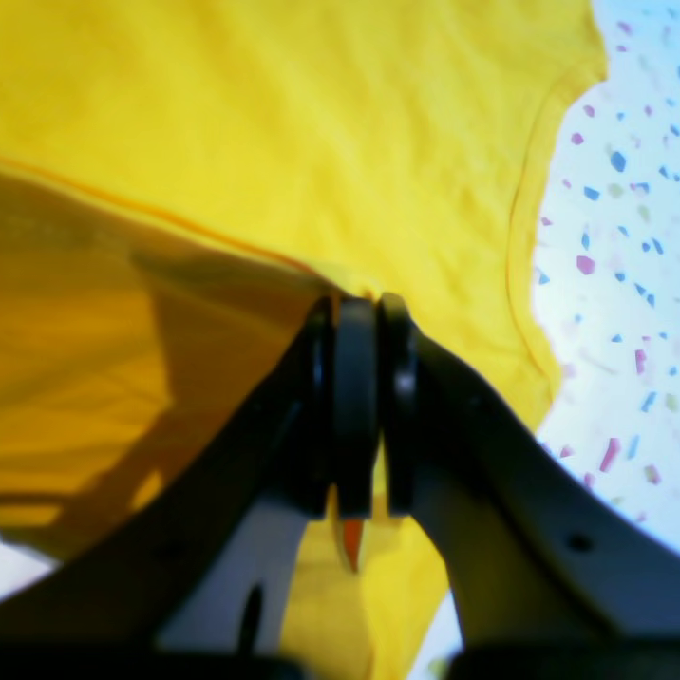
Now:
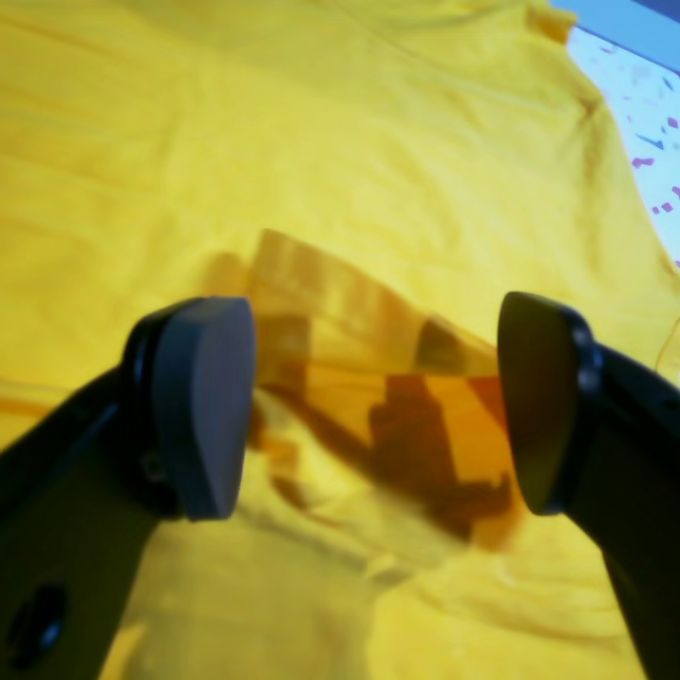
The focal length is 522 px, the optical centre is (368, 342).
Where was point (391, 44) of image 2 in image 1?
out of view
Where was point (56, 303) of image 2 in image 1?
out of view
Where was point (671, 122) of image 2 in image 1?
out of view
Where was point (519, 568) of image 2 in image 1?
[355, 154]
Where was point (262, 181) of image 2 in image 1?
out of view
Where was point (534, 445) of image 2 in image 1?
on the gripper
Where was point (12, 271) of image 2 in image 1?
out of view
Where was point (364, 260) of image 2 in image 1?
out of view
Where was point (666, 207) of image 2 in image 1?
out of view
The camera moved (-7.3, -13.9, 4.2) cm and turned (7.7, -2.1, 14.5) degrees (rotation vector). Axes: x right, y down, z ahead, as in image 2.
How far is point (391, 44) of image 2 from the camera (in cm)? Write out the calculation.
In image 1: out of view, so can't triangulate
Depth ≈ 29.2 cm
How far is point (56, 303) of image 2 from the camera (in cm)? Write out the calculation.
In image 1: out of view, so can't triangulate
Depth ≈ 18.8 cm
